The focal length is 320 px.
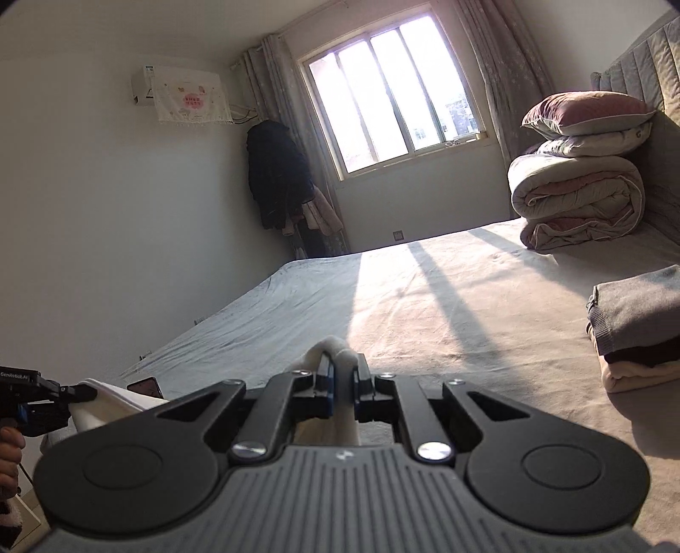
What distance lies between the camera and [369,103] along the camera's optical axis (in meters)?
2.54

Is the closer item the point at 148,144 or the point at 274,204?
the point at 148,144

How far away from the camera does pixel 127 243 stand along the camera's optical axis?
1.63 m

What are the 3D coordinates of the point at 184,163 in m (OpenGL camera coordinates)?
(-1.189, 0.889, -2.055)

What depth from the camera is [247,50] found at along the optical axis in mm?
2447

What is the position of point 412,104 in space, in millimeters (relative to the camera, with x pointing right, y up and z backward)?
(612, 1549, -2407)

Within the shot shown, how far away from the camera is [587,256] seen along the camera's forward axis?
2.312 ft

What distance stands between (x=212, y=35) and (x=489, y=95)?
2347 millimetres

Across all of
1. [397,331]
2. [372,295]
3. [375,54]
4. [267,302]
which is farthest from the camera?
[375,54]

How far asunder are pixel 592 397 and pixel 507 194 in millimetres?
2290

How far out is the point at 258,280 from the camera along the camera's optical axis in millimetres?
2644

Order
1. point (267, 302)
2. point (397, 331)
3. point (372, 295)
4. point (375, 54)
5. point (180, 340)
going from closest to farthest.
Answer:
point (397, 331)
point (372, 295)
point (180, 340)
point (267, 302)
point (375, 54)

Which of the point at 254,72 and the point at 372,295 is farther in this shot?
the point at 254,72

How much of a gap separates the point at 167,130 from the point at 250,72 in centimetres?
119.8

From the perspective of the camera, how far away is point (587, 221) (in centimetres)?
77.6

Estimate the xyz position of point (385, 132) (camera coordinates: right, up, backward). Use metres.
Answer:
(0.388, 1.344, -2.599)

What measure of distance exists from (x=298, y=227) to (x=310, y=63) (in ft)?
5.44

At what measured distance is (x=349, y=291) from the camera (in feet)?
3.94

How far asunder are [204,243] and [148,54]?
1720 mm

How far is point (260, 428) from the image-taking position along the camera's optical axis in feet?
0.21

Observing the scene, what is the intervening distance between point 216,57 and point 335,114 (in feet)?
4.42

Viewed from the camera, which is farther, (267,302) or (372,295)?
(267,302)

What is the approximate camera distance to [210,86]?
7.153 feet
